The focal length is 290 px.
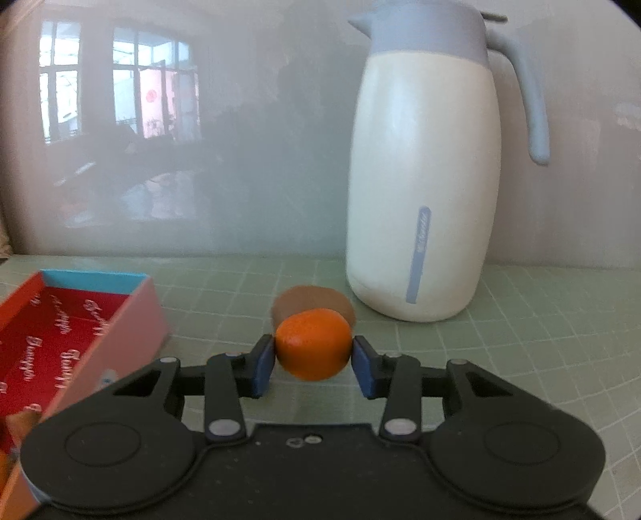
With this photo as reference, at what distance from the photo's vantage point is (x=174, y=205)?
35.3cm

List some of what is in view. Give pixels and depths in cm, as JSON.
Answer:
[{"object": "brown kiwi", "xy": [312, 299], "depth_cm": 20.4}, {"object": "orange", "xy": [312, 345], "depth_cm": 11.7}, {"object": "red box", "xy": [72, 320], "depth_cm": 22.9}]

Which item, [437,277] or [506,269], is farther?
[506,269]

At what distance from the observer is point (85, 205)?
367 millimetres

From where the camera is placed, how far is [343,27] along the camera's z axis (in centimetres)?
23.2

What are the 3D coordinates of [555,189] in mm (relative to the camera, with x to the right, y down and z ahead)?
(306, -105, 278)

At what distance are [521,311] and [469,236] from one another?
11.1 cm

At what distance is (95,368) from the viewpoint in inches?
5.14

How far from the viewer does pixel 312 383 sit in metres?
0.188

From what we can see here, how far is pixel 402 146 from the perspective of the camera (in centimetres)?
18.4

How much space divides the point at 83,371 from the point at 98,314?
0.134m

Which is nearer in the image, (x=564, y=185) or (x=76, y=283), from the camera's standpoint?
(x=76, y=283)

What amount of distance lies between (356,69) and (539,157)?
0.647 feet

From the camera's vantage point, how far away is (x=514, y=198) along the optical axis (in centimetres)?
29.5

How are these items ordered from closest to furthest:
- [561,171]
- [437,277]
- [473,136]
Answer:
[473,136] < [437,277] < [561,171]

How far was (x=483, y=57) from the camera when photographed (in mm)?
149

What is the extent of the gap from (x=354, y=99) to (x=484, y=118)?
15.0 cm

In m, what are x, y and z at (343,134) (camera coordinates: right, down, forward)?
(0.031, -0.147, 0.293)
